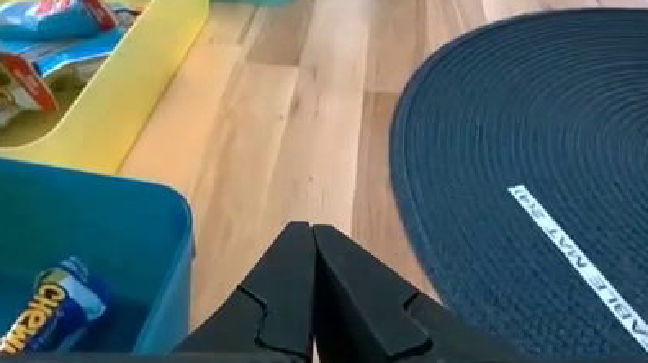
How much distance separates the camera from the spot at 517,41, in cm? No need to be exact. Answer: The distance between the lens and the spot at 517,41 is 40 cm.
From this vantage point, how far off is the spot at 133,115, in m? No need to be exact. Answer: Measured from the camera, the spot at 133,115 is 0.29 m away.
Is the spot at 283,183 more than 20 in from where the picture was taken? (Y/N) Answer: N
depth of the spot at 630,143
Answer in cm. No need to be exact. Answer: From where the picture was taken, the spot at 630,143 is about 32 cm away.
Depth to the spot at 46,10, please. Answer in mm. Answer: The z-distance from the camera to the spot at 46,10 is 320 mm.
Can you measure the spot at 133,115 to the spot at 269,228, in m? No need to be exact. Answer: distance from the spot at 133,115 to the spot at 269,228 is roughly 0.10 m
